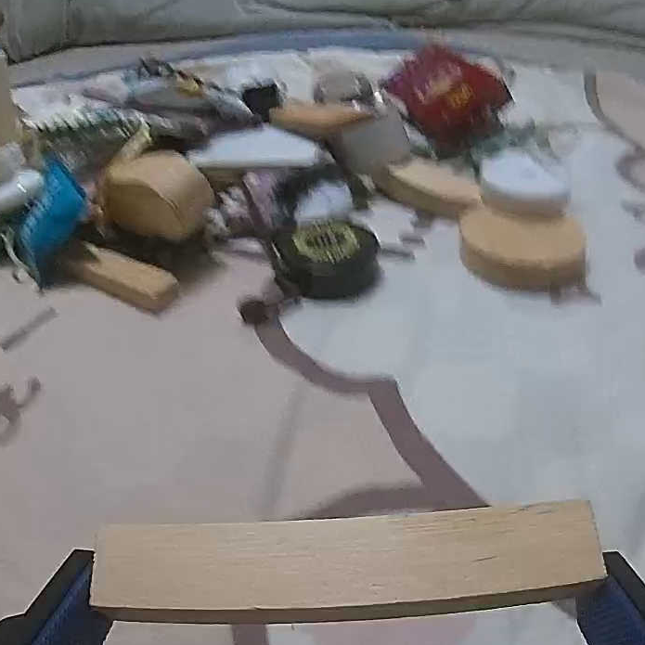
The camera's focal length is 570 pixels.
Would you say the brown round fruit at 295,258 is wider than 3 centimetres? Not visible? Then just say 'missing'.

missing

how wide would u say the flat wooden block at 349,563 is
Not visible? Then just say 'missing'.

Roughly 1.9 centimetres

